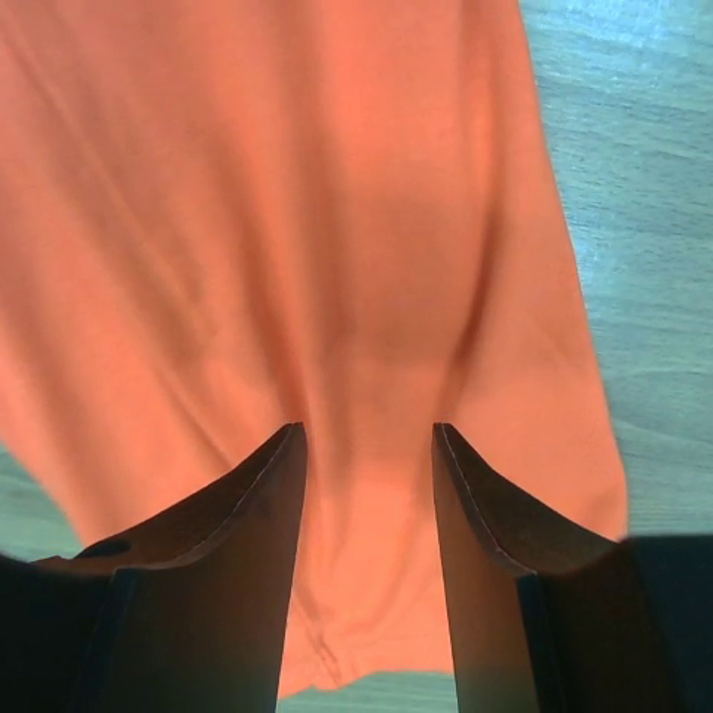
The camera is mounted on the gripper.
From the tips of the fingers, how far is it to the orange cloth at x=205, y=222?
~7.5 cm
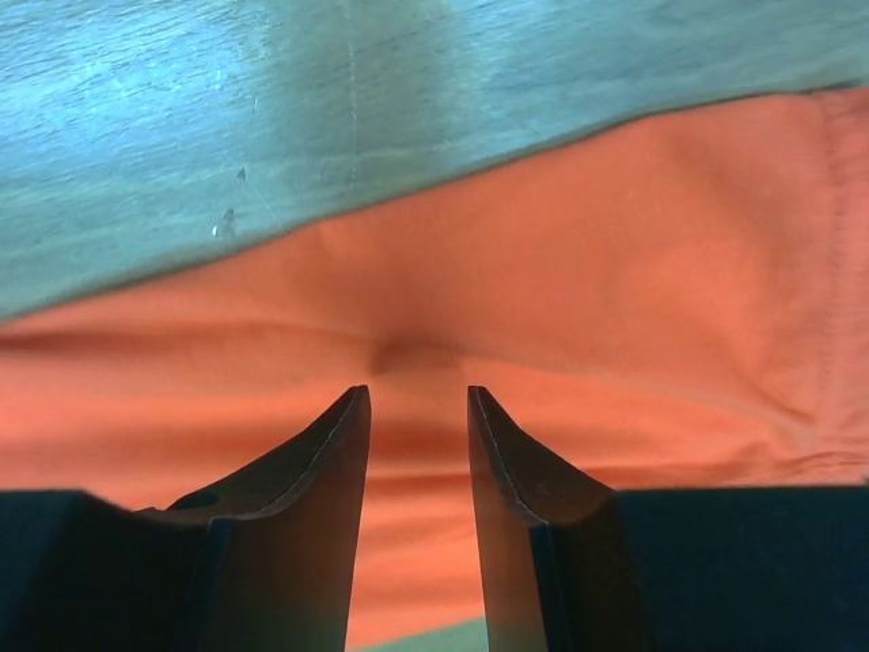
From the tips of the fingers, how far is it to the orange cloth at x=649, y=284?
~7.7 cm
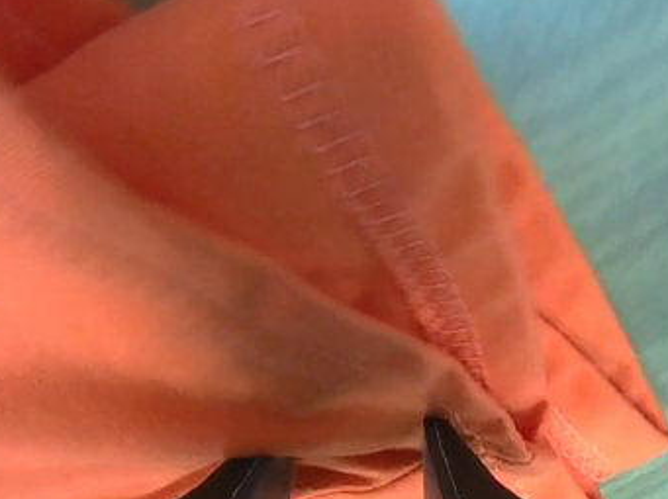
From the tips of the fingers, how far is it to the orange cloth at x=91, y=249?
~6.1 cm
